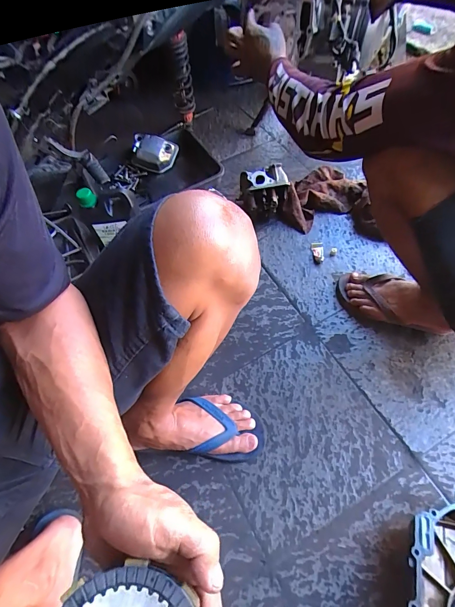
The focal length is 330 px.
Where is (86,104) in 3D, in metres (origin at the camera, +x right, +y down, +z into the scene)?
(-0.325, -0.460, 0.772)

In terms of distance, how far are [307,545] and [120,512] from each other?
16.72 inches

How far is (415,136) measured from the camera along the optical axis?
0.35 metres

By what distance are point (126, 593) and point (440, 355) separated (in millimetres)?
668

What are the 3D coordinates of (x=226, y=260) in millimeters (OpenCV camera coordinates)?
(-1, -39, 303)

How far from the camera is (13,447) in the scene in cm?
38.2

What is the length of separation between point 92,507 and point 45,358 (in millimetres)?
141

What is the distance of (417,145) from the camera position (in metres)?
0.36

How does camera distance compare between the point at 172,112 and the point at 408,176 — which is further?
the point at 172,112

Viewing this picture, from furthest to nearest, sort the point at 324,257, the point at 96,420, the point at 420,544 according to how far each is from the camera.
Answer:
the point at 324,257 > the point at 420,544 > the point at 96,420

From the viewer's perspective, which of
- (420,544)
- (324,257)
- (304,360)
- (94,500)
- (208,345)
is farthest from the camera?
(324,257)

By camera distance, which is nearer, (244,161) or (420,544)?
(420,544)

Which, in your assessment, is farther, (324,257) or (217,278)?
(324,257)

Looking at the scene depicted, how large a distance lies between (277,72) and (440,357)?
60.2 centimetres

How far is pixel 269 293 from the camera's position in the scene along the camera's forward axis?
2.524ft

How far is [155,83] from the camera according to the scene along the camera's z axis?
1.04 metres

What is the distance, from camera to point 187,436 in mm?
554

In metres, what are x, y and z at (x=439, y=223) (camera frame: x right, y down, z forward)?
(0.269, -0.101, 0.424)

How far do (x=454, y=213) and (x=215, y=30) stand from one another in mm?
1082

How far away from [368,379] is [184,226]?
1.731ft

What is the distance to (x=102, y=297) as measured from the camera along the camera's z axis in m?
0.36

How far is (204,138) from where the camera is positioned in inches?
41.85

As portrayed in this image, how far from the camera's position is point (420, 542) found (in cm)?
46.4
